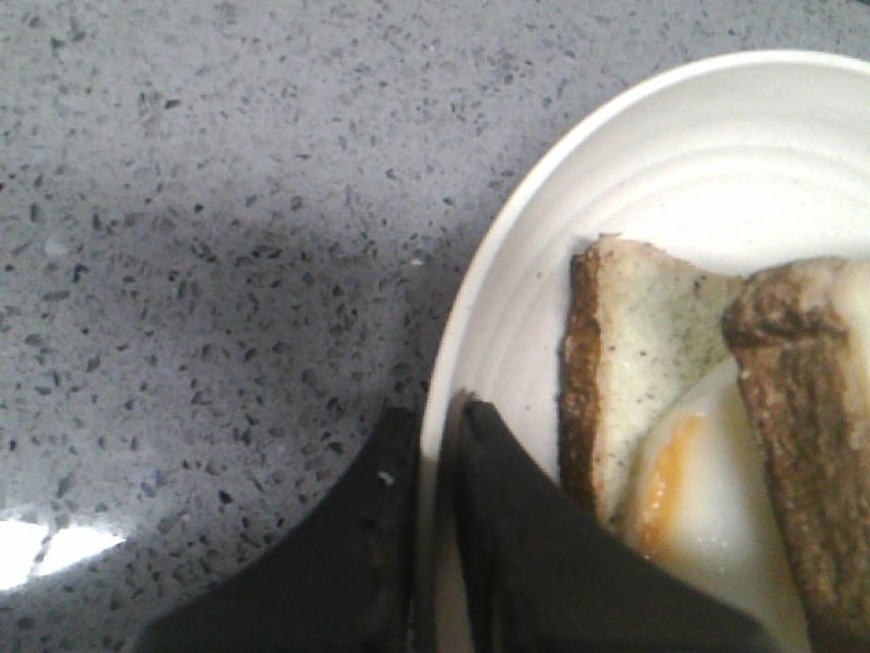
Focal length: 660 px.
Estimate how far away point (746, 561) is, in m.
0.120
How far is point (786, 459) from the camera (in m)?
0.103
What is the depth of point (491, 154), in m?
0.150
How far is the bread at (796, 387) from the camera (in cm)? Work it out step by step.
Actual size: about 5.0 cm
Edges: (796, 263), (796, 584)
Size in pixels = 584 - 263 = 321 px
Distance from the camera = focal length * actual size / size in pixels = 660 * 5.0 / 321 = 10.3 cm
